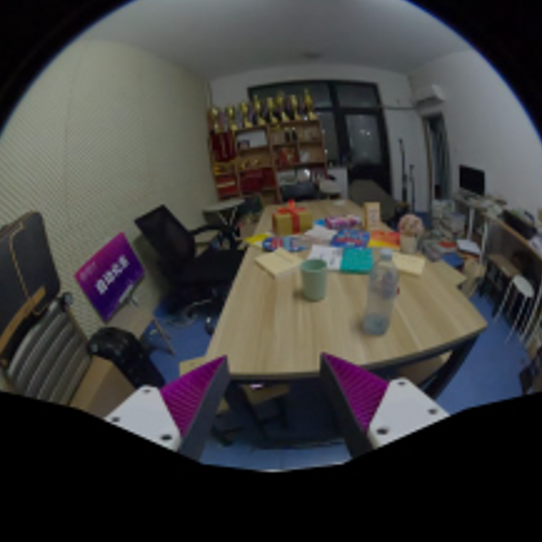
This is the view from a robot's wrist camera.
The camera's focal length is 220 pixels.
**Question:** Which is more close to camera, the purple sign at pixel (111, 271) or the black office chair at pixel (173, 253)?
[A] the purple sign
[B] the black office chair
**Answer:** [A] the purple sign

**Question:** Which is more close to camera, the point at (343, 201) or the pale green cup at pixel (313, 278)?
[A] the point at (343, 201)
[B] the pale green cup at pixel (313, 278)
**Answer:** [B] the pale green cup at pixel (313, 278)

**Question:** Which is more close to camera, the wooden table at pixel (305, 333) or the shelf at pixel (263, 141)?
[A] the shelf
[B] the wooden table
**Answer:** [B] the wooden table

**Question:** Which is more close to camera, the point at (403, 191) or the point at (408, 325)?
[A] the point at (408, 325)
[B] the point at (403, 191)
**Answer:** [A] the point at (408, 325)

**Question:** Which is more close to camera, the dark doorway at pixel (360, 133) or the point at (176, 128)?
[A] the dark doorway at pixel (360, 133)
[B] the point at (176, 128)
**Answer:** [B] the point at (176, 128)

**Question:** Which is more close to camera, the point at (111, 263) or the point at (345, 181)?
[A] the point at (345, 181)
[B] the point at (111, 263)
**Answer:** [B] the point at (111, 263)

